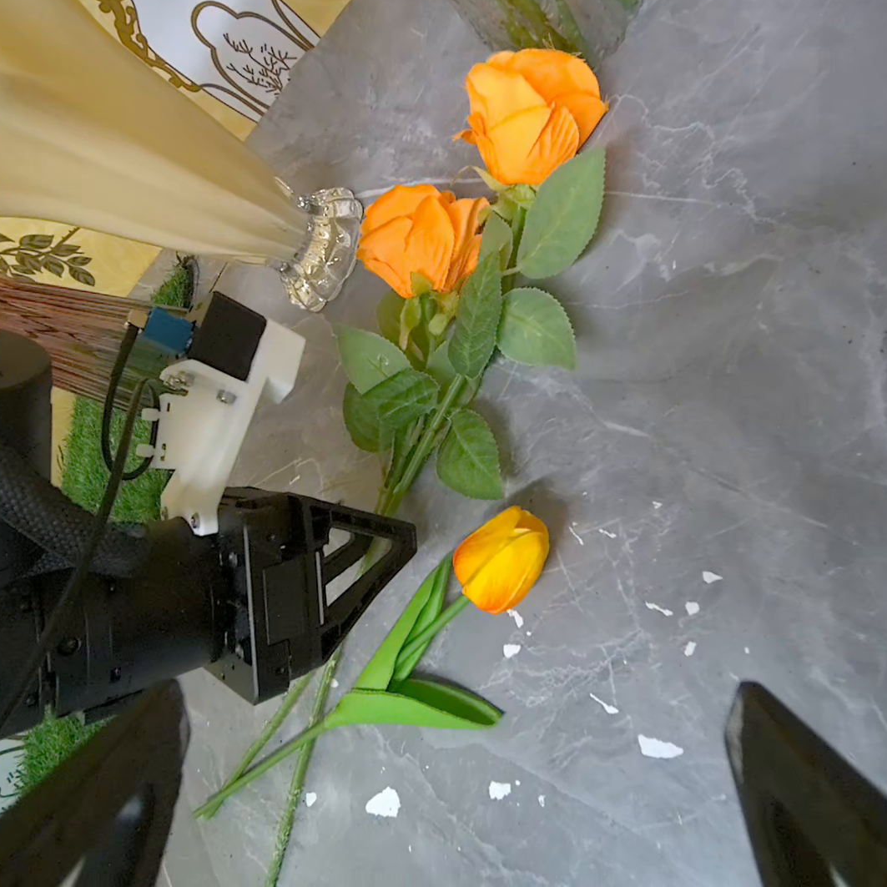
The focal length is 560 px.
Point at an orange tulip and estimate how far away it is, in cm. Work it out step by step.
Position in the image: (498, 561)
Endpoints: (466, 597), (541, 521)
Size in pixels = √((541 − 466)² + (597 − 521)²) = 107 px
True size ≈ 4.4 cm
Distance from the camera = focal length × true size / size in pixels = 560 × 4.4 / 107 = 23.0 cm
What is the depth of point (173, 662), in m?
0.207
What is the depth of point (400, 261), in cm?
30.5
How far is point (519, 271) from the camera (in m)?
0.270
